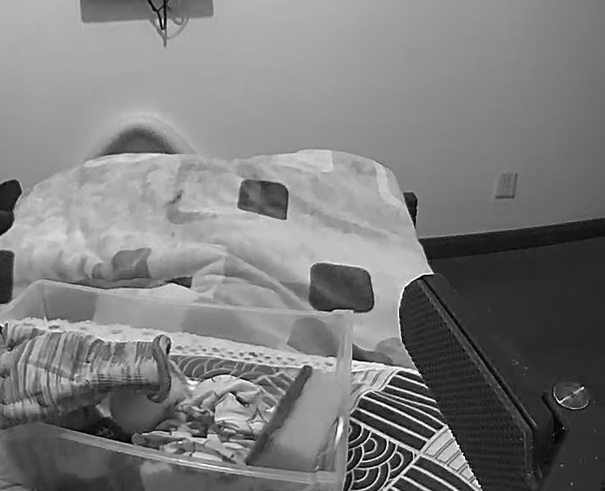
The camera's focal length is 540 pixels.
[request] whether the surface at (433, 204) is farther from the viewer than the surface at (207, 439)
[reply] yes
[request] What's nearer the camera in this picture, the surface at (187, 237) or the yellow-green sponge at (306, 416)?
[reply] The yellow-green sponge at (306, 416) is closer.
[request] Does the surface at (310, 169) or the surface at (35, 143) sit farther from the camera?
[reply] The surface at (35, 143), I'd say.
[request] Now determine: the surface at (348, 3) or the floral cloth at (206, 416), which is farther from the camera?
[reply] My answer is the surface at (348, 3).
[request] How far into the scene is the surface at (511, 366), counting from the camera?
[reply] Approximately 0.098 meters.
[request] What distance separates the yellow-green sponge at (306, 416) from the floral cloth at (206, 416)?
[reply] Looks like 0.066 meters.
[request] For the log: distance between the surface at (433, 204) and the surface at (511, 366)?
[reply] I'd say 1.812 meters.
